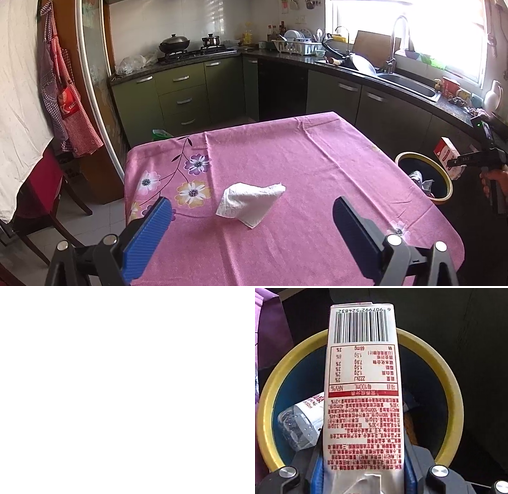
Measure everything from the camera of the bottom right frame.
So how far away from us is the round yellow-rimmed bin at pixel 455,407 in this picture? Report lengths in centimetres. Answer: Roughly 22.6 centimetres.
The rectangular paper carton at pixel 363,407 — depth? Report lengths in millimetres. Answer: 99 millimetres, roughly.
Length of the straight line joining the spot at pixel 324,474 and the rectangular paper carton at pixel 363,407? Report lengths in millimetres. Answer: Just about 35 millimetres.
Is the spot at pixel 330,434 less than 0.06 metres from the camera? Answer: no
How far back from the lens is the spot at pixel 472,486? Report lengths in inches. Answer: It's 3.1 inches away.
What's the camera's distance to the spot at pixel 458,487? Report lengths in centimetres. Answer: The camera is 7.2 centimetres from the spot at pixel 458,487.
